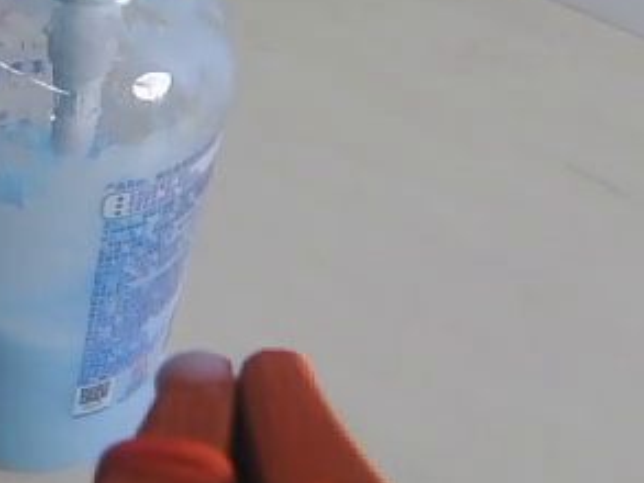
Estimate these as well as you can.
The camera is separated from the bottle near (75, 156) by 263 millimeters.
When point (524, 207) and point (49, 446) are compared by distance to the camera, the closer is point (49, 446).
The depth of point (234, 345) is 432 millimeters.
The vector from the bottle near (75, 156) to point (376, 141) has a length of 281 millimeters.
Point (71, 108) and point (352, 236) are 240 millimeters apart.
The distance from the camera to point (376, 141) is 529 millimeters.
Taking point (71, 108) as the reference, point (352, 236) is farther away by 226 millimeters.
